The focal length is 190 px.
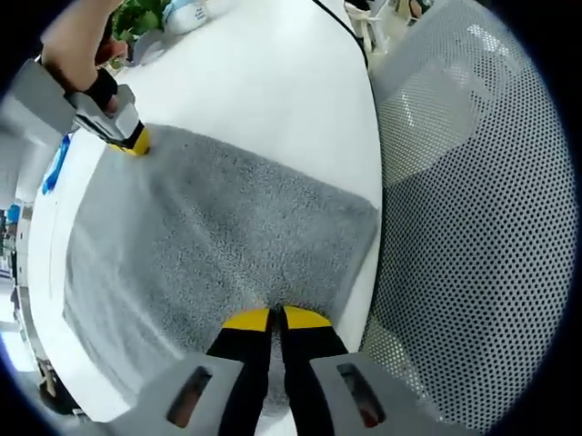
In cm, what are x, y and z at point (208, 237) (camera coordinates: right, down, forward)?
(-5.7, 1.2, 13.6)

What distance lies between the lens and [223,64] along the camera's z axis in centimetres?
19.6

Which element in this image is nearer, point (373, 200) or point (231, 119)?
point (373, 200)

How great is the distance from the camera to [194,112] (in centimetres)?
17.3

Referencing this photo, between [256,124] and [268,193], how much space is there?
7.1cm

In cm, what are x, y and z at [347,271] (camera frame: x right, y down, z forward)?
(4.3, 3.5, 12.5)

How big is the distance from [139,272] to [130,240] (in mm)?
35

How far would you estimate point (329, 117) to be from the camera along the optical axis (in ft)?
0.51

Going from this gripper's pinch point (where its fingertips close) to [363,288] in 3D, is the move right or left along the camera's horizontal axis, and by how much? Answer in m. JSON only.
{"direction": "right", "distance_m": 0.058}

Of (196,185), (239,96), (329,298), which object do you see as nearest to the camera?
(329,298)

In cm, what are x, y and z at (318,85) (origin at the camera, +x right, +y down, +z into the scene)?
(3.7, -14.6, 16.8)

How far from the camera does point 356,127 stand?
0.15 m

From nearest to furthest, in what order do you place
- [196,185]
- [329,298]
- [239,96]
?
[329,298], [196,185], [239,96]

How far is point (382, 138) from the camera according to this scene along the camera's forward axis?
6.01 inches

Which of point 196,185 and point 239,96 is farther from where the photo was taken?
point 239,96

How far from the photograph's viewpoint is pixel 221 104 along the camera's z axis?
171 mm

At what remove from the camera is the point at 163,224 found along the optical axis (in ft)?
0.47

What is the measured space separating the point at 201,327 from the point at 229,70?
289 millimetres

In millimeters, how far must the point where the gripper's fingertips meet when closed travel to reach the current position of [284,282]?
10

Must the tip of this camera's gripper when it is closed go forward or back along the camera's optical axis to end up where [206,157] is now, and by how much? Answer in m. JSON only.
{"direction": "forward", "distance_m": 0.029}

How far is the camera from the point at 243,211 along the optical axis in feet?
0.46

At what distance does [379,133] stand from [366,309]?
0.16 metres

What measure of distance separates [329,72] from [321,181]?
154 mm

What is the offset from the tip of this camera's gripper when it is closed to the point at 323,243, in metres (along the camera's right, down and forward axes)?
(0.029, -0.035, 0.005)

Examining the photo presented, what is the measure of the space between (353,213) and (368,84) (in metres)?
0.16

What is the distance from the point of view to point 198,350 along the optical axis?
115 mm
